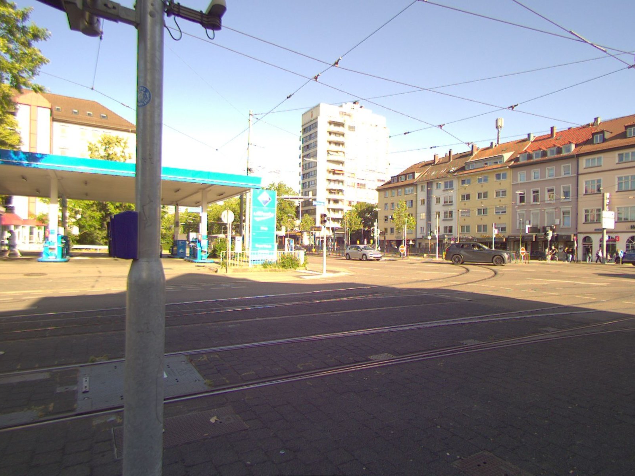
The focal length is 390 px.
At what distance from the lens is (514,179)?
6270 centimetres

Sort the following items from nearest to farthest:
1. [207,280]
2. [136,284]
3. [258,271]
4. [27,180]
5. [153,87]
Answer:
[153,87] → [136,284] → [207,280] → [258,271] → [27,180]

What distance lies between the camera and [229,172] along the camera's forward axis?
76.2 ft

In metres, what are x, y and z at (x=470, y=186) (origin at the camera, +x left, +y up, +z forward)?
(-27.35, 8.77, 69.91)

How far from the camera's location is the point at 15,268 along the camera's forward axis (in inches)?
619

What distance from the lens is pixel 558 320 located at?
23.3 ft

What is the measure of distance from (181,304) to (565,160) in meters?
62.7

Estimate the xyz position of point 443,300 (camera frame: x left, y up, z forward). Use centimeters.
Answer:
(-304, -145, 939)

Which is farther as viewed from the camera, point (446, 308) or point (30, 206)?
point (30, 206)

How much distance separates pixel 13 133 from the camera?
44.4 metres

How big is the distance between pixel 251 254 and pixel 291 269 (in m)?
2.31

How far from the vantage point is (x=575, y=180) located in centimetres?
5502

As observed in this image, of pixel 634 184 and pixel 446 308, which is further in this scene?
pixel 634 184

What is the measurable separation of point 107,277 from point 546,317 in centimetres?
1387

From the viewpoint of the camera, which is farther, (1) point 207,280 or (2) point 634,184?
(2) point 634,184

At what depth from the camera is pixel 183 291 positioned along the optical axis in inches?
417

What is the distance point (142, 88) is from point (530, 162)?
68.8 m

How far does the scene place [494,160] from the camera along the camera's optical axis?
2617 inches

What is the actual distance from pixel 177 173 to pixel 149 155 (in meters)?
21.5

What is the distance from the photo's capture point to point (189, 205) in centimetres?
4200

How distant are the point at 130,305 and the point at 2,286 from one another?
706 cm

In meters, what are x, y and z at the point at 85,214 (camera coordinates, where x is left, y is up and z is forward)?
(29.06, 2.90, 48.92)

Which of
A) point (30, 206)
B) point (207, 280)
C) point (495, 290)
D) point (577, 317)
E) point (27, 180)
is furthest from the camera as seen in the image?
point (30, 206)
